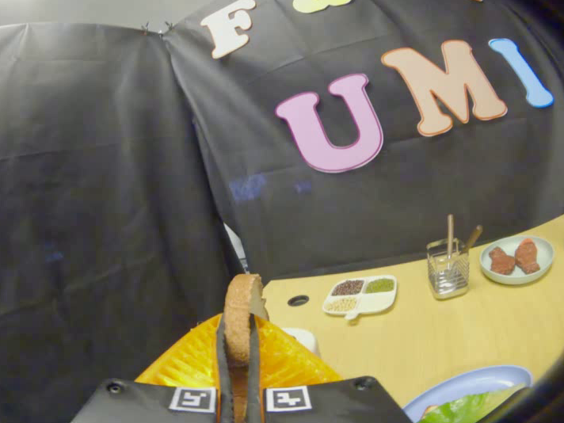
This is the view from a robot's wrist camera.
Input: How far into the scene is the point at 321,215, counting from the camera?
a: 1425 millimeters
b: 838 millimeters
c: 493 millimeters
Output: b
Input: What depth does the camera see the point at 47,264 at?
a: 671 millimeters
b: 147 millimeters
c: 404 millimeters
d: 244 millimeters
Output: c
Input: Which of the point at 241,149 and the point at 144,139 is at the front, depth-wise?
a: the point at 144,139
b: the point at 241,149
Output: a
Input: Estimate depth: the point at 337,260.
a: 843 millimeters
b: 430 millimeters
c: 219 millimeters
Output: a
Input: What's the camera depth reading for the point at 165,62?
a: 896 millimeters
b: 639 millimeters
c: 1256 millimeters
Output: a
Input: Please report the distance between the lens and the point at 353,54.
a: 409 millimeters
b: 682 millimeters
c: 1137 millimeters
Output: b
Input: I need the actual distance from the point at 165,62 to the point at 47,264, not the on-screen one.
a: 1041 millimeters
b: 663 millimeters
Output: a
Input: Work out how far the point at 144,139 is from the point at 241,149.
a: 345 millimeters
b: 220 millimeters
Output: a
